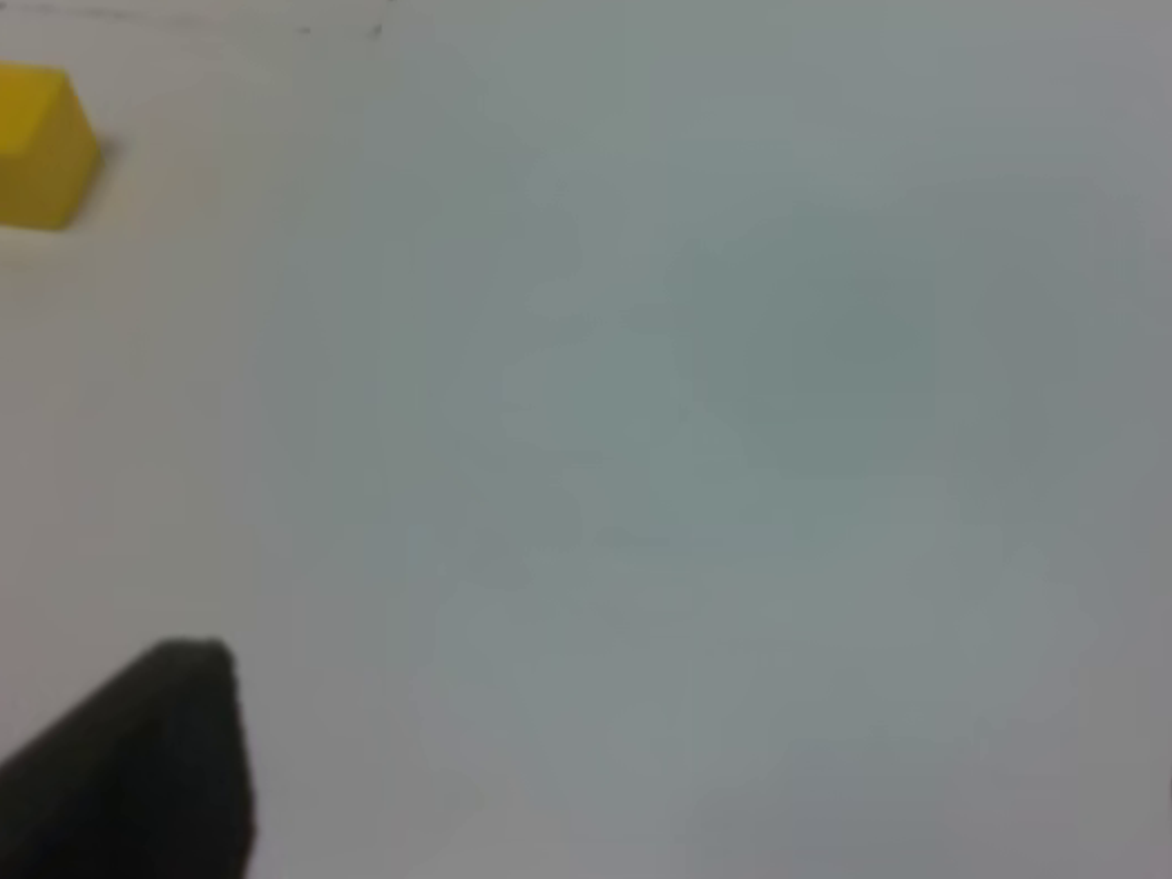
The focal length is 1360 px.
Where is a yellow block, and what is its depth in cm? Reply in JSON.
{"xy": [16, 139], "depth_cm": 43.1}
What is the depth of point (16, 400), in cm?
41.4
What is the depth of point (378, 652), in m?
0.365
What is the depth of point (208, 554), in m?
0.383
